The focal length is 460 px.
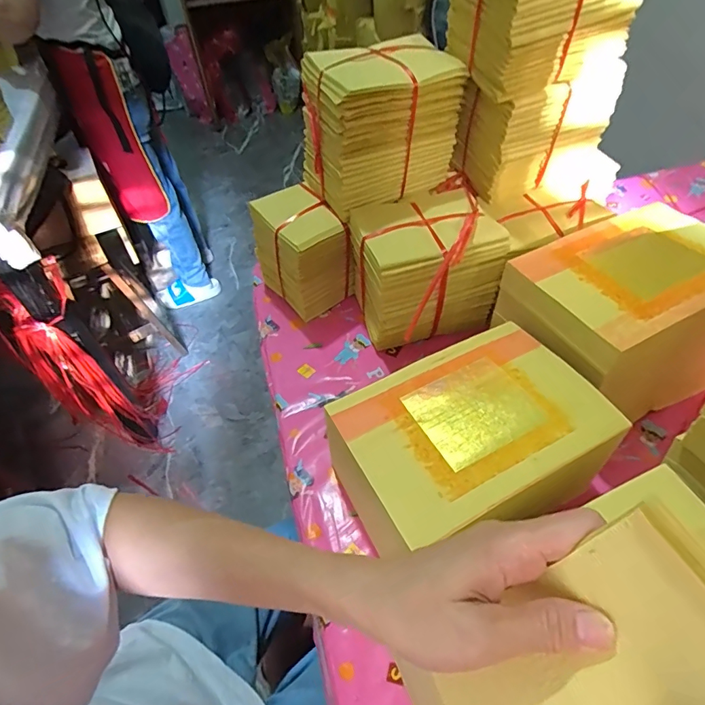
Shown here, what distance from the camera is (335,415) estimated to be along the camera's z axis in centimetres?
44.0

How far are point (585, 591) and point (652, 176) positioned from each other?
888 millimetres

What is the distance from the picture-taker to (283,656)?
689mm

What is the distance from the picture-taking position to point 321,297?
66.2 cm

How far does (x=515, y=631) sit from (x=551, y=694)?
0.044 meters

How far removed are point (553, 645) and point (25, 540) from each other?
11.28 inches

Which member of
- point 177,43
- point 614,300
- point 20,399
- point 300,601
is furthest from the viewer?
point 177,43

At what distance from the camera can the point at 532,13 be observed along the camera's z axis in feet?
1.467

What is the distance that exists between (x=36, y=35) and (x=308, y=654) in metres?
1.572

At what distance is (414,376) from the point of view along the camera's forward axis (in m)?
0.467

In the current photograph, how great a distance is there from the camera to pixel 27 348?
1113mm

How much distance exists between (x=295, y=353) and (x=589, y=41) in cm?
50.1

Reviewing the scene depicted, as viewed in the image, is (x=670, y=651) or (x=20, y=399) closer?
(x=670, y=651)

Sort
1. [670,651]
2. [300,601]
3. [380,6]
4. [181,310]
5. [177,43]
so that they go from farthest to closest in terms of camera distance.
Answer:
[177,43] > [181,310] > [380,6] > [300,601] > [670,651]

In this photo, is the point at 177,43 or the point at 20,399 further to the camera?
the point at 177,43

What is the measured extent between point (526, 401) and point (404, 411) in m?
0.117

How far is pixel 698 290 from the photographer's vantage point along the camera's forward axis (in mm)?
460

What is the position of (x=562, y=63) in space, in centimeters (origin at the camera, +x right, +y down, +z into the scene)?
(22.7, -31.4, 50.3)

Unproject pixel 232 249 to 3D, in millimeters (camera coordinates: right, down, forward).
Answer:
(-517, -444, 2000)

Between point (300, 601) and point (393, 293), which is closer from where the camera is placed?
point (300, 601)

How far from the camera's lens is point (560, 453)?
1.327 feet

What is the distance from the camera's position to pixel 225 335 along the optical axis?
5.604 ft

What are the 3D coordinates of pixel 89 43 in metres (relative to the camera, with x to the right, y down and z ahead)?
(-0.697, -0.820, 1.227)
